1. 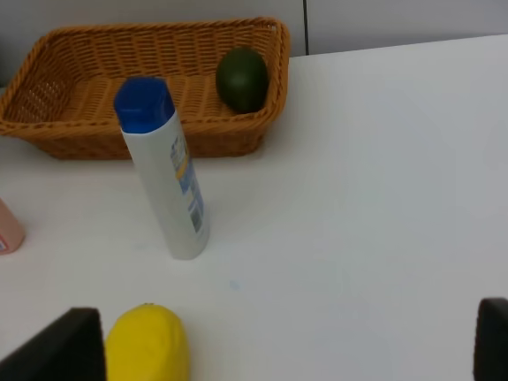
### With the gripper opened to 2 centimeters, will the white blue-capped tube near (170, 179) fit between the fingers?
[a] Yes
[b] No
b

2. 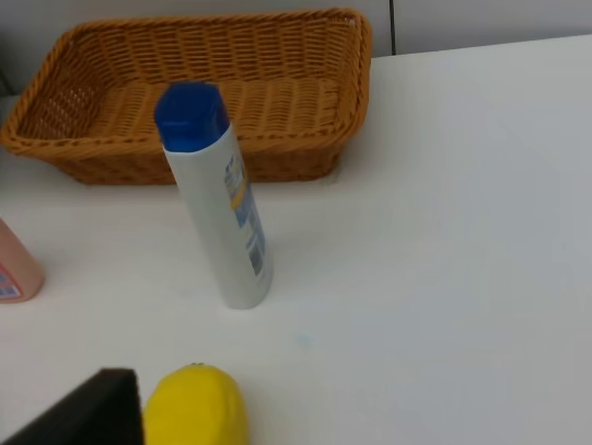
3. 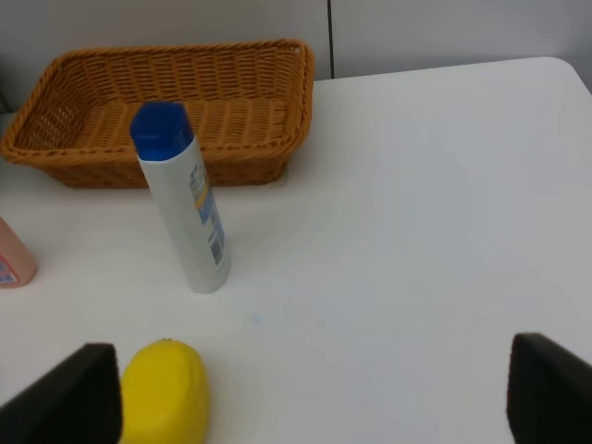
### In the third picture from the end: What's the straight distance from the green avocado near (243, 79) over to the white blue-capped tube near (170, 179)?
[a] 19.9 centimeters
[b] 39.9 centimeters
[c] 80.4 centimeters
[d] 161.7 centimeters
a

